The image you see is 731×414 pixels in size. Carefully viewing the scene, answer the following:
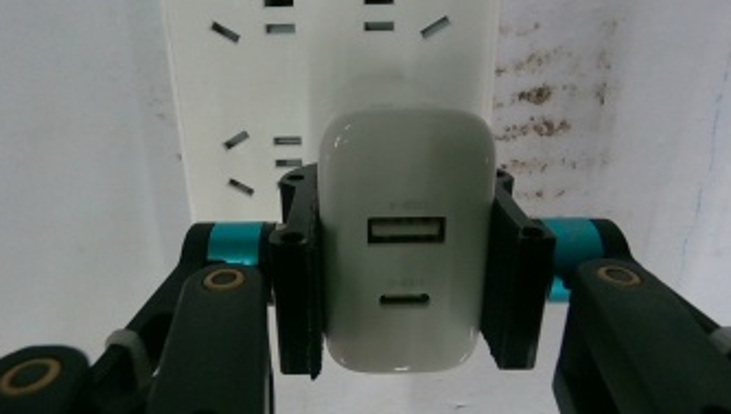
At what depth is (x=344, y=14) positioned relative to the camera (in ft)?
0.39

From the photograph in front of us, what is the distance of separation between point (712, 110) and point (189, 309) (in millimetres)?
172

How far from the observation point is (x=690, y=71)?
0.15 m

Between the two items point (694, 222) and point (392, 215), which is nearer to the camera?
point (392, 215)

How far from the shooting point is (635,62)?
0.15 meters

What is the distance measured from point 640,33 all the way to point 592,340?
120 millimetres

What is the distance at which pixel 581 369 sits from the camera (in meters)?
0.07

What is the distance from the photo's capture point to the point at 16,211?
0.548ft

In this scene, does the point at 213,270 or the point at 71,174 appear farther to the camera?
the point at 71,174

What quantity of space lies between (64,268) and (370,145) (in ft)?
0.49

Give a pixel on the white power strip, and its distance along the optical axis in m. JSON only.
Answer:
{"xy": [213, 73], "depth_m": 0.124}

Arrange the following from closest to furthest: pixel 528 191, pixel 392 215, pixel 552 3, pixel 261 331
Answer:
pixel 261 331, pixel 392 215, pixel 552 3, pixel 528 191

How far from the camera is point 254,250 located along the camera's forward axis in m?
0.09

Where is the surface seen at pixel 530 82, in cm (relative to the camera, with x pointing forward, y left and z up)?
(15.4, -5.3, 4.0)

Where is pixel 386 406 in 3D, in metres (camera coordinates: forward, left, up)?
(0.201, -0.009, -0.084)

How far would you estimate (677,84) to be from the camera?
0.509 feet

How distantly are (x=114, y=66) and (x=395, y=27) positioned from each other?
9.3 cm

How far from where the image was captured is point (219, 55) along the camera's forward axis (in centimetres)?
12.2
